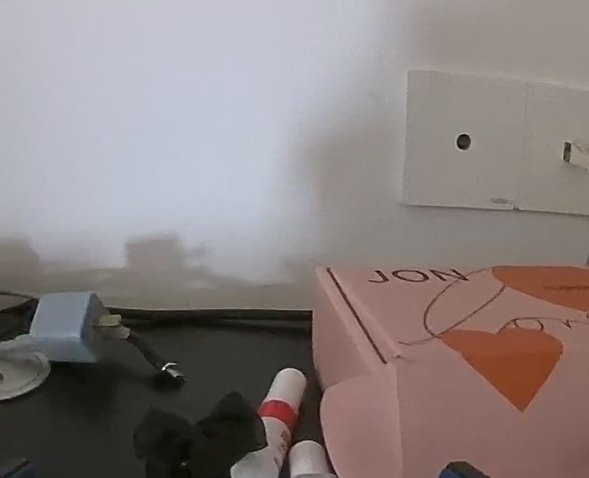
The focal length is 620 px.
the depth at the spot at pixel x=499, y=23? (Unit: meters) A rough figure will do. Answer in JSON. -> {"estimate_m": 0.39}
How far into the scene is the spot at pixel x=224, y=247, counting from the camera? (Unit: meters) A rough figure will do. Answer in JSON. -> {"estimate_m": 0.41}
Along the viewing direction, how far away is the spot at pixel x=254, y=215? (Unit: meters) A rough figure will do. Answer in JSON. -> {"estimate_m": 0.40}
